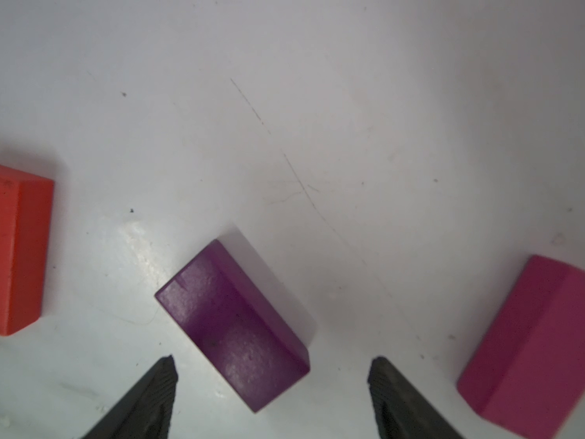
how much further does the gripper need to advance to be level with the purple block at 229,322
Approx. 1.0 cm.
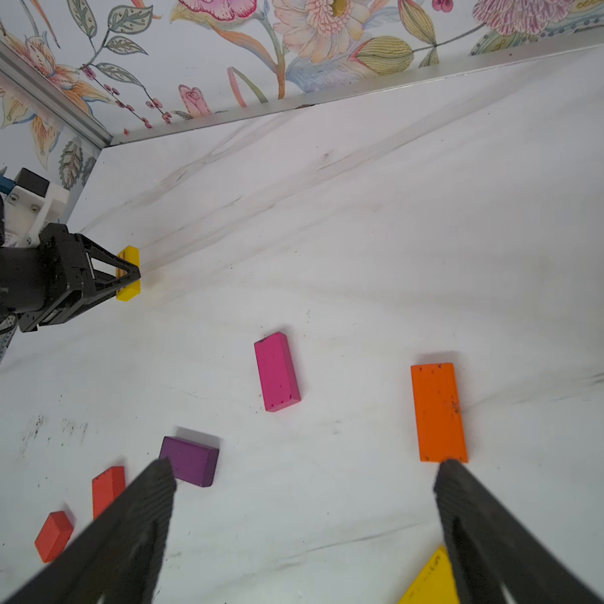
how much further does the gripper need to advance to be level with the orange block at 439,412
Approx. 11.1 cm.
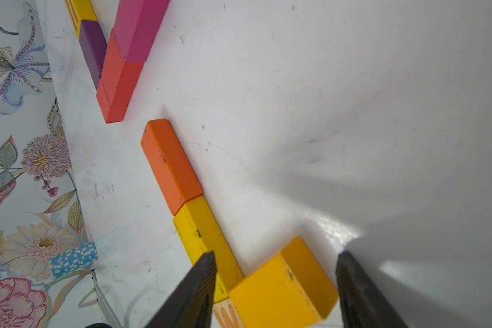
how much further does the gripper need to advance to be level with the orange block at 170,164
Approx. 6.6 cm.
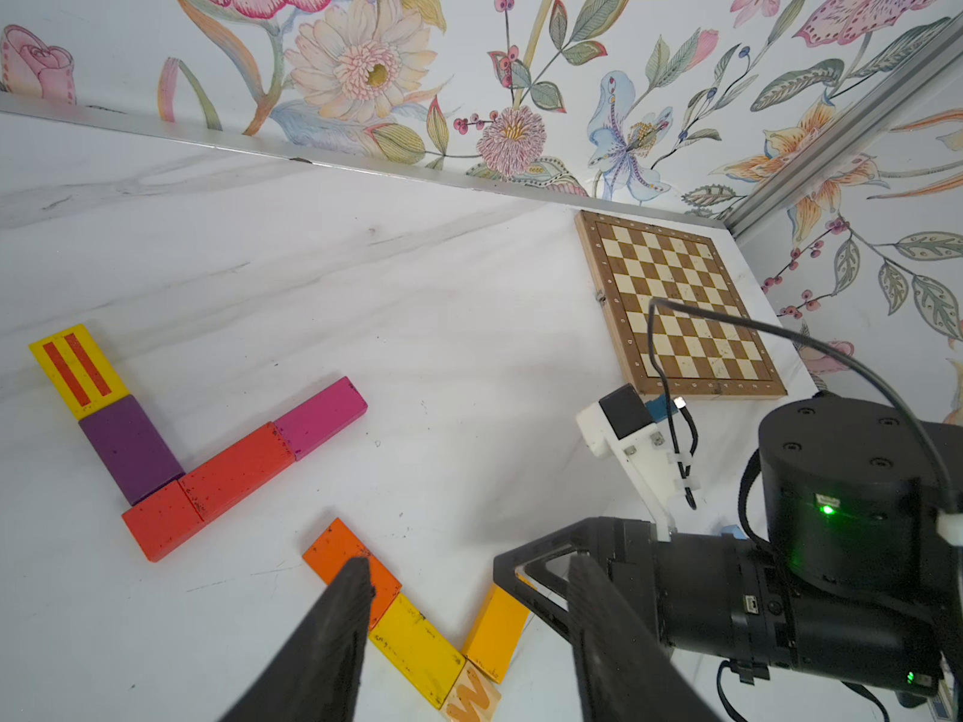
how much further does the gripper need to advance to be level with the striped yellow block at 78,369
Approx. 15.7 cm.
